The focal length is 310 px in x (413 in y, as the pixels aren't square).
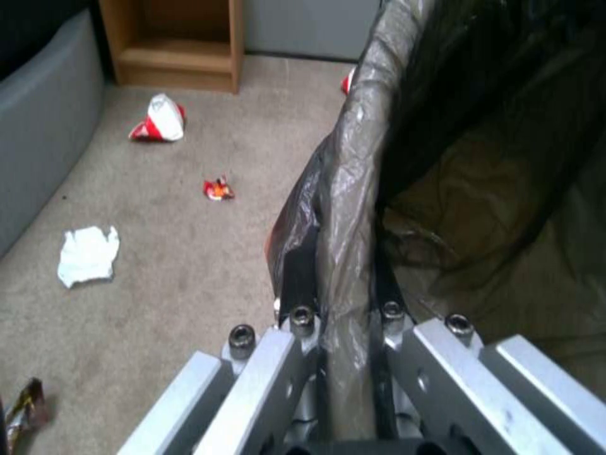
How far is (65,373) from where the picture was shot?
1.510ft

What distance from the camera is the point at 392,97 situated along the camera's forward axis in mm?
122

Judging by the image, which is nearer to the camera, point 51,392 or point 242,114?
point 51,392

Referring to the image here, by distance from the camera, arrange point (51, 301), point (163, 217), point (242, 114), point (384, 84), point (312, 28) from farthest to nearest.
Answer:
1. point (312, 28)
2. point (242, 114)
3. point (163, 217)
4. point (51, 301)
5. point (384, 84)

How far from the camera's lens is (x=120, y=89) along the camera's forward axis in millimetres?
970

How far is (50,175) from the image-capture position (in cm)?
63.5

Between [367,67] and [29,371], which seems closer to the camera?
[367,67]

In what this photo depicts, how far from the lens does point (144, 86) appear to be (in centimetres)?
99.8

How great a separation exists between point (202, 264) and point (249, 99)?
1.813ft

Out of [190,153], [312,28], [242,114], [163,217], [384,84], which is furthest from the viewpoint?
[312,28]

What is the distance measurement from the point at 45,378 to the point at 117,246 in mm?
204

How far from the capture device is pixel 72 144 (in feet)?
2.314

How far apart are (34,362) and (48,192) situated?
0.294 meters

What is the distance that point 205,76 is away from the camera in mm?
1021

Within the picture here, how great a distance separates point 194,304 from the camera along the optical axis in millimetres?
551

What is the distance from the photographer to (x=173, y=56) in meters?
1.022

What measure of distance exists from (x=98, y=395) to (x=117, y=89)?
78.4 cm

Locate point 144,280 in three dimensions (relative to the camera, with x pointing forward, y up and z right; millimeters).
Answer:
(569, -66, -291)

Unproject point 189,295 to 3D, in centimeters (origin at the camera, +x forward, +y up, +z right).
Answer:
(56.2, -8.6, -20.4)

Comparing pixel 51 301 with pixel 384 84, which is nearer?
pixel 384 84

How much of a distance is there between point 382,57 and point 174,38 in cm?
120.1

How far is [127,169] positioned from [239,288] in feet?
1.286

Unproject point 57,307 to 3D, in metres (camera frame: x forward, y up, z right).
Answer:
(0.515, -0.094, -0.411)
